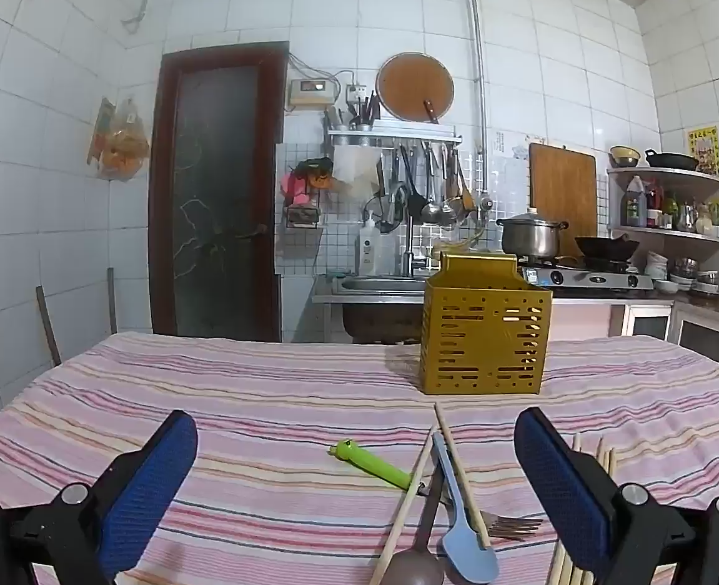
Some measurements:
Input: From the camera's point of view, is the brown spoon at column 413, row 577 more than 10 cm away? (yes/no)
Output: yes
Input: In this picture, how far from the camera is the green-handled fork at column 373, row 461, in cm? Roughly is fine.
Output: 29
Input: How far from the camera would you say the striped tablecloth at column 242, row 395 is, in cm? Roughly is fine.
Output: 41
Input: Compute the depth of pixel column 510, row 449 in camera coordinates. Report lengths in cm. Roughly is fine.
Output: 31
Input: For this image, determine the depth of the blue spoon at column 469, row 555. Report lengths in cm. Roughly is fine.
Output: 19
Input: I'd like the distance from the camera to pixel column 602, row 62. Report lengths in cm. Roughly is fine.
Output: 169
